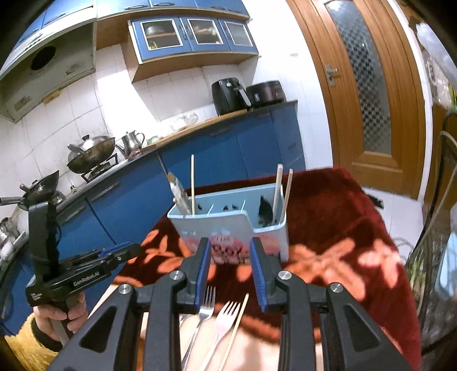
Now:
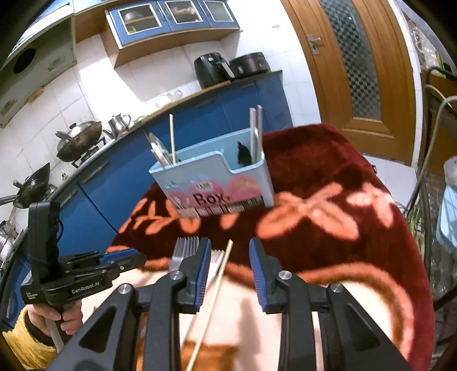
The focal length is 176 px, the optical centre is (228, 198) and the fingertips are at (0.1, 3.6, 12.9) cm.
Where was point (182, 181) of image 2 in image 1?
[201, 231]
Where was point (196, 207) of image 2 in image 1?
[212, 255]
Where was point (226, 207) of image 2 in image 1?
[243, 259]
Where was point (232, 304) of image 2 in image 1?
[245, 353]
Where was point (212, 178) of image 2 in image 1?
[234, 234]
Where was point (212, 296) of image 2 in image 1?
[227, 346]
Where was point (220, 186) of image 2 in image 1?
[240, 241]
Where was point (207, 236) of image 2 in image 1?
[222, 286]
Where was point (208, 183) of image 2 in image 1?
[228, 238]
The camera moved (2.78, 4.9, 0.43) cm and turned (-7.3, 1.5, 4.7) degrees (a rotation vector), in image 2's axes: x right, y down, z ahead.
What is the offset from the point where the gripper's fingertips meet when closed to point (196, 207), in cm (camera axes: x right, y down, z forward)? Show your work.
In image 1: (212, 255)
Lens distortion: too large to triangulate
Depth ≈ 30.5 cm
Right of the camera ≈ -5.8 cm
Down from the camera ≈ 1.6 cm
From the fingertips = (right, down, depth) - fingertips = (-5.8, 1.6, 30.5) - (0.1, 3.6, 12.9) = (-5.9, -2.0, 17.6) cm
Between the fingers? no
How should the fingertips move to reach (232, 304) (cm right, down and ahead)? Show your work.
In image 1: (245, 353)
Lens distortion: too large to triangulate
Depth ≈ 16.9 cm
Right of the camera ≈ 0.4 cm
Down from the camera ≈ 11.7 cm
From the fingertips = (right, down, depth) - fingertips = (0.4, 11.7, 16.9) - (0.1, 3.6, 12.9) = (0.3, 8.1, 4.0) cm
Between the fingers? no
